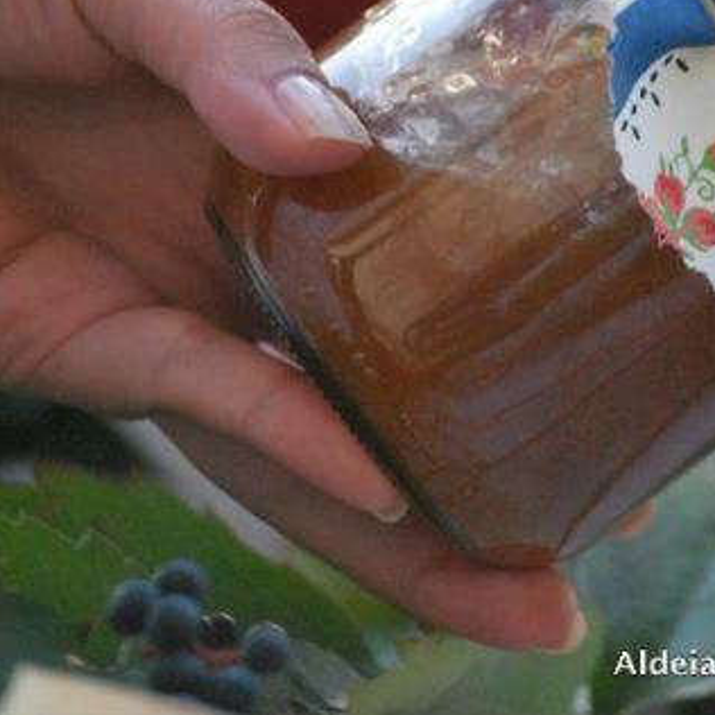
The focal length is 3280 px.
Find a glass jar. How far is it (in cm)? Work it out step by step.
Position in the image: (505, 270)
Endpoints: (369, 12), (632, 505)
Apparent span = √((632 − 369)² + (505 − 12)²) = 559 px
Physical span ≈ 7.4 cm
Depth = focal length × physical span ÷ apparent span = 3280 × 7.4 ÷ 559 = 43.4 cm
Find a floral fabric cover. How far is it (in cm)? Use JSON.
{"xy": [713, 112], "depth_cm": 42.5}
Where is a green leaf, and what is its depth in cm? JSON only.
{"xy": [195, 539], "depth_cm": 45.8}
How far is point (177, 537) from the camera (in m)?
0.458
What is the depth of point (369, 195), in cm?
43.4
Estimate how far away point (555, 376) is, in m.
0.430
